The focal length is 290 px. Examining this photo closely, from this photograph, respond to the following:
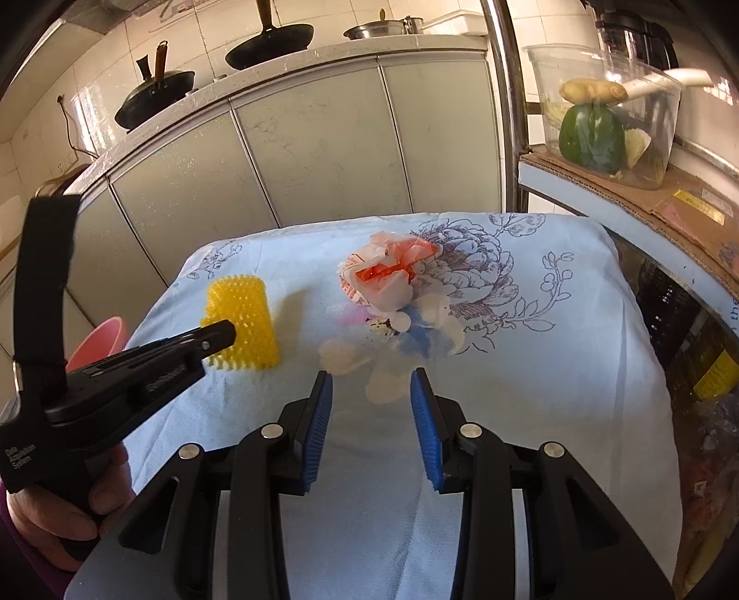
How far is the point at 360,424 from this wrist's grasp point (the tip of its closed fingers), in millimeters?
42

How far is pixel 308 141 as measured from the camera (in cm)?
64.2

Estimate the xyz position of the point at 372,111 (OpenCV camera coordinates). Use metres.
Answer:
(0.005, -0.523, 0.644)

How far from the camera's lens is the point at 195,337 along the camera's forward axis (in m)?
0.147

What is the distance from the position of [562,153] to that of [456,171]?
627mm

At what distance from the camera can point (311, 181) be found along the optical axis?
0.712 meters

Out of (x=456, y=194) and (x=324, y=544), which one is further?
(x=456, y=194)

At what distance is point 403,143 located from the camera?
728 mm

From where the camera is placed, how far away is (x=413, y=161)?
771 millimetres

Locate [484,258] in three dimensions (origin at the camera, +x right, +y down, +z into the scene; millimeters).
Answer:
(98, -40, 229)

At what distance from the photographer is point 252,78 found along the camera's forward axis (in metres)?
0.479

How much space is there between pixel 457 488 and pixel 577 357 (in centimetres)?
13.0

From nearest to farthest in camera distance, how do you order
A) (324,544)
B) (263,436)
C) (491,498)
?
(491,498) → (263,436) → (324,544)

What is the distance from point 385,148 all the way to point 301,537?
0.837 m

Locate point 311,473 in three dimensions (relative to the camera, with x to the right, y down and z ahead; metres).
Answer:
(-0.017, 0.050, 0.072)

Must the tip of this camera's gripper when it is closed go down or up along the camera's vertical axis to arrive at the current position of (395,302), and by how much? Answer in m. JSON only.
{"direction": "up", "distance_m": 0.038}

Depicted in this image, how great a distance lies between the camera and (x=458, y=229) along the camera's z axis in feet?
0.806

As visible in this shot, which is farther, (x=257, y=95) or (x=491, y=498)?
(x=257, y=95)

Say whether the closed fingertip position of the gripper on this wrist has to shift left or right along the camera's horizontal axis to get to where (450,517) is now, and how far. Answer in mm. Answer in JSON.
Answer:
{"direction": "right", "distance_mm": 37}

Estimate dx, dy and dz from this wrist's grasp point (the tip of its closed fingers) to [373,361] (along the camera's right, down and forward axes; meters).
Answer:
(0.001, 0.001, 0.055)

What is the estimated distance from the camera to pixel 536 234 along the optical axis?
8.55 inches

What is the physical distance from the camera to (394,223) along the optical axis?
278mm

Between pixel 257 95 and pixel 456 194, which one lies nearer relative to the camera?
pixel 257 95

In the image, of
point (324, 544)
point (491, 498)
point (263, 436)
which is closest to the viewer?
point (491, 498)

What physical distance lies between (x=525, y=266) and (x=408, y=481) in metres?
0.183

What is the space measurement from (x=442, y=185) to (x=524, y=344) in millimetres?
814

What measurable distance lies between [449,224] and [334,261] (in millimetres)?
116
